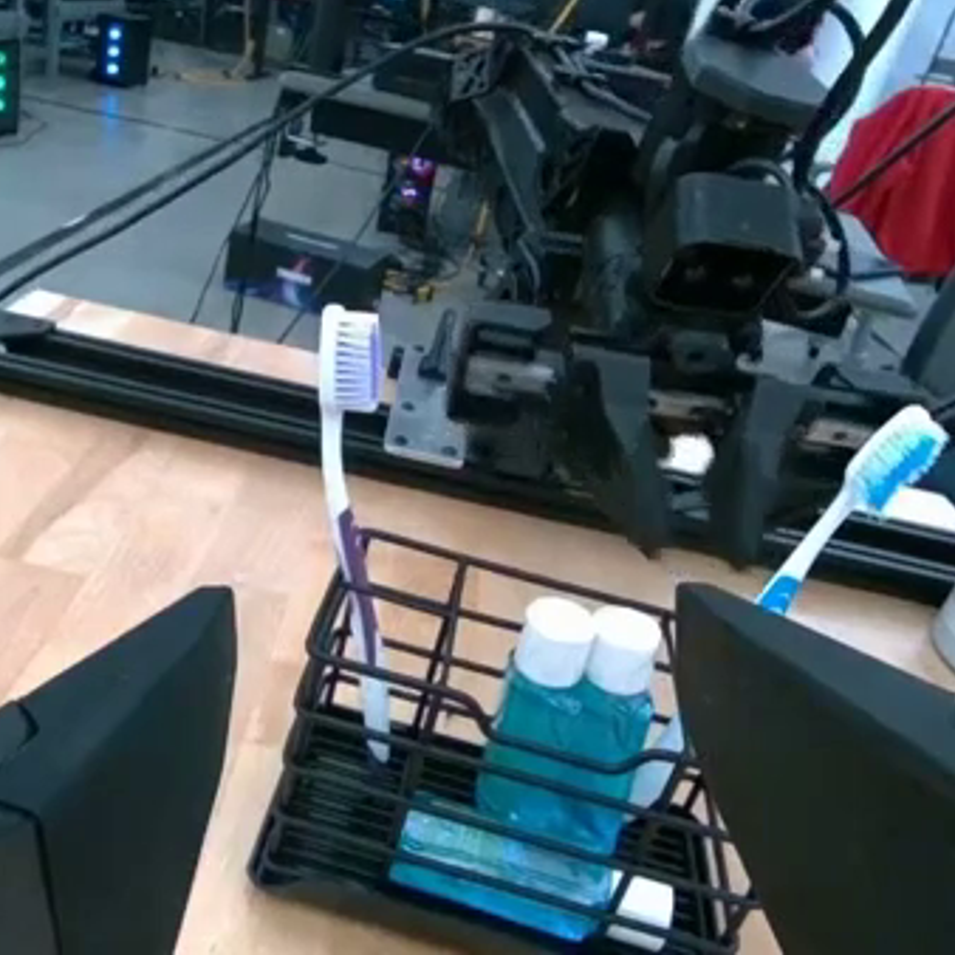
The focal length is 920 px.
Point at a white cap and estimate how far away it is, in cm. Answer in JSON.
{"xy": [560, 625], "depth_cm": 29.3}
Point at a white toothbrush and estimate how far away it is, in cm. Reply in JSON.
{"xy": [899, 456], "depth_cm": 26.5}
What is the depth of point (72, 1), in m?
5.231
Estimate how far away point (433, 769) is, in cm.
33.2
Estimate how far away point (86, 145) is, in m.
4.802
